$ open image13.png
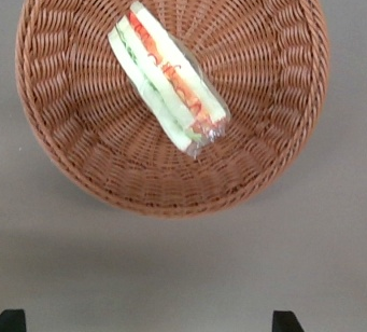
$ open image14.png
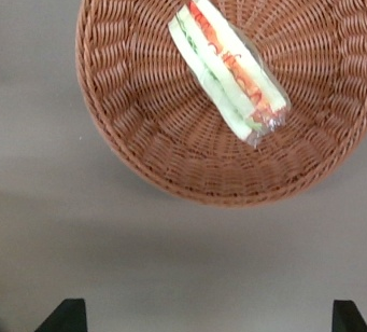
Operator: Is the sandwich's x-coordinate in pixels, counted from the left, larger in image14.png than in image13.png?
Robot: yes
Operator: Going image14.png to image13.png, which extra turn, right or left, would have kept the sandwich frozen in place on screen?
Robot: left
